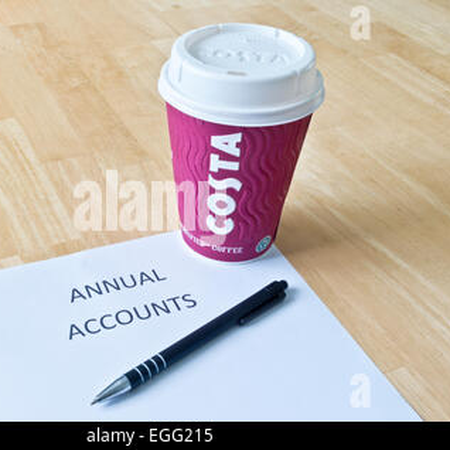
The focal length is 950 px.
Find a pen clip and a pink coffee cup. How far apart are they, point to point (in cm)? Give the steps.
Pen clip: pixel (261, 309), depth ≈ 53.5 cm
Pink coffee cup: pixel (238, 132), depth ≈ 51.4 cm
Difference in the image plane ≈ 9.9 cm
Depth difference = 53.5 - 51.4 = 2.1 cm
Straight-line distance = √(difference in the image plane² + depth difference²) = √(9.9² + 2.1²) = 10.1 cm
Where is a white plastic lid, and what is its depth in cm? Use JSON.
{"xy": [242, 75], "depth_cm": 50.0}
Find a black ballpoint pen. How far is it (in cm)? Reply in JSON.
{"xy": [195, 340], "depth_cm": 51.3}
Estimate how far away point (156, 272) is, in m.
0.57
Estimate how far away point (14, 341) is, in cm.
51.8
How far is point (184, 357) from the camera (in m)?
0.51
